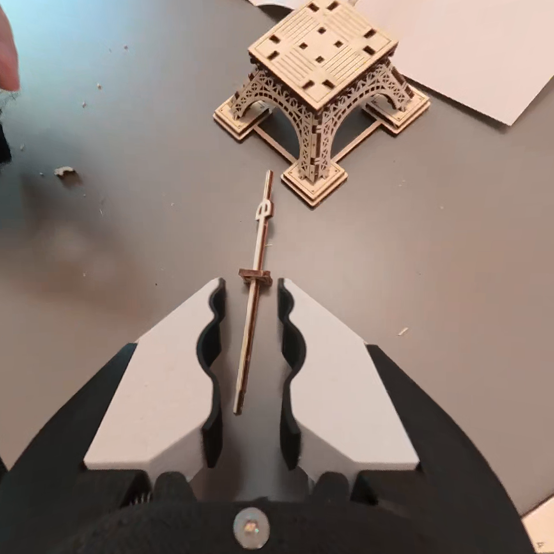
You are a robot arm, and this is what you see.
The z-distance from the camera to the spot at (478, 202) is 165 millimetres.
As the crow flies, the spot at (424, 260) to the spot at (478, 202) is 40 millimetres.
Seen from the camera, the spot at (424, 260) lies at a depth of 157 millimetres.
The spot at (438, 415) is at a depth of 73 millimetres.
The spot at (216, 158) sits 184 millimetres from the camera.
distance from the spot at (438, 415) to the spot at (44, 315) is roughly 185 millimetres
Measured point to point, the spot at (216, 158) and the spot at (319, 126) are 61 millimetres apart.
